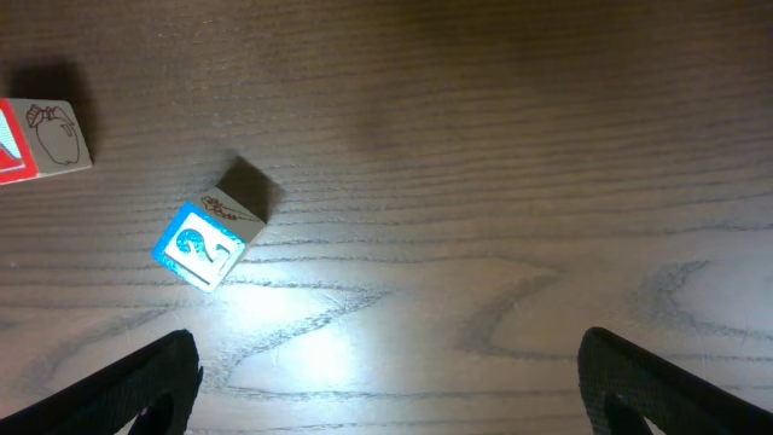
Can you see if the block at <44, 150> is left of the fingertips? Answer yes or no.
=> yes
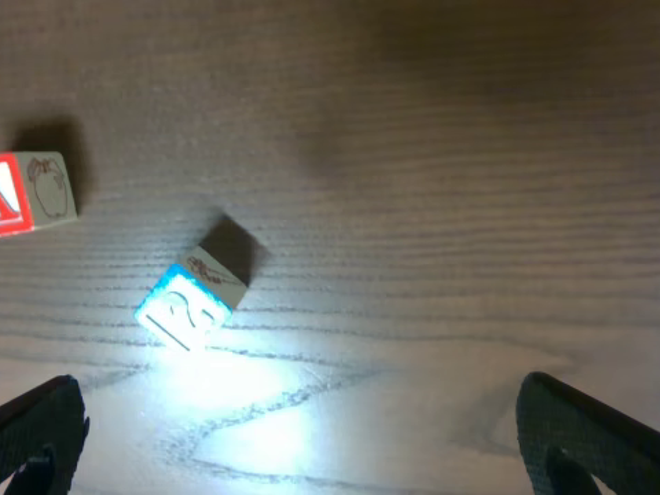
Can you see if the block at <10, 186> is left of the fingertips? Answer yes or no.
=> yes
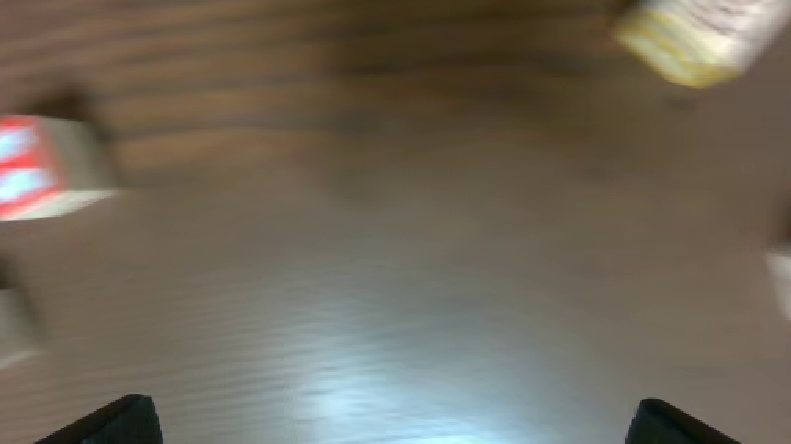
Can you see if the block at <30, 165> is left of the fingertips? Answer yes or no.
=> yes
